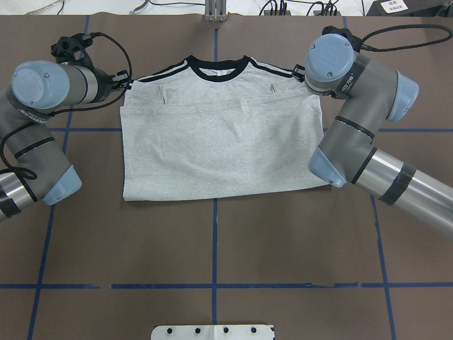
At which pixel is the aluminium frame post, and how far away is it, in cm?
(214, 10), 99.2 cm
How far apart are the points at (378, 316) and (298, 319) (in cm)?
17.9
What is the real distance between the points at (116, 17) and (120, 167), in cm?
50.2
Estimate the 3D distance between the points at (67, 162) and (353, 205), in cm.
66.1
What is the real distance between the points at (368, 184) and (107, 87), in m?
0.550
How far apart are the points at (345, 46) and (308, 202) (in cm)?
40.9
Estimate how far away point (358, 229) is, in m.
0.806
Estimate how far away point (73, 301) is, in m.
0.739
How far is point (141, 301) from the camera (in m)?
0.741
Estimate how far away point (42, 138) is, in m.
0.596
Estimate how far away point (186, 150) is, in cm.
86.9
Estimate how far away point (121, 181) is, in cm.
84.5
